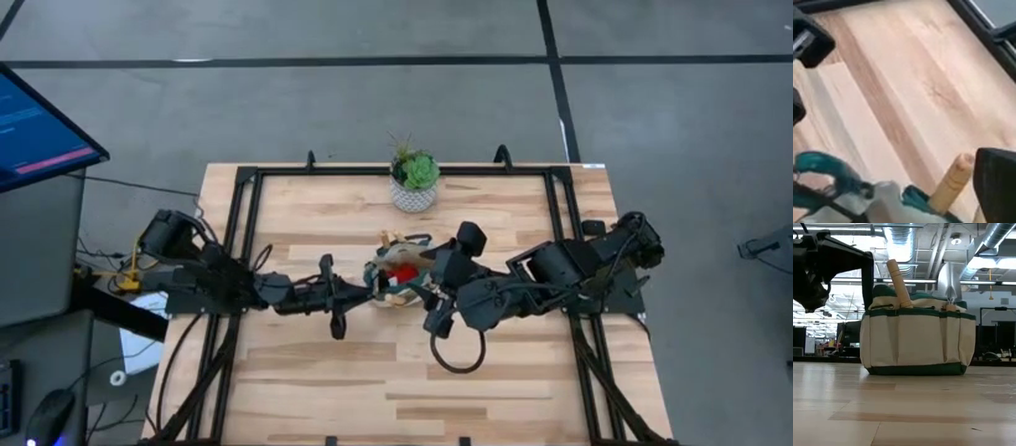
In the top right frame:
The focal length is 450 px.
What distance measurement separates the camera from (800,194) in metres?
0.319

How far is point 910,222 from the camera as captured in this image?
1.266 ft

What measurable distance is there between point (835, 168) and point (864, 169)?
21.8 cm

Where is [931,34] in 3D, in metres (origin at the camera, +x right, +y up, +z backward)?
(0.039, 0.121, -0.719)

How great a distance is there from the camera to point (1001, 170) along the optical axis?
0.328 feet

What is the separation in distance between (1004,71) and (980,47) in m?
0.053

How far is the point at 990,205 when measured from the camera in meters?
0.105

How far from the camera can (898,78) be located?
64.4cm

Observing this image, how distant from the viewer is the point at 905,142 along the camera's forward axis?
0.580m

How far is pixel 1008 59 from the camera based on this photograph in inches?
27.73

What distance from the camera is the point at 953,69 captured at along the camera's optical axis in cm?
68.3

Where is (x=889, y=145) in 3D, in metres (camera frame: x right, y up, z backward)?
(-0.021, -0.042, -0.573)

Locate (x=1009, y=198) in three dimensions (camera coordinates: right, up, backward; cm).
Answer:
(2.1, -1.8, -9.8)

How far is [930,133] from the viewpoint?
0.600 m
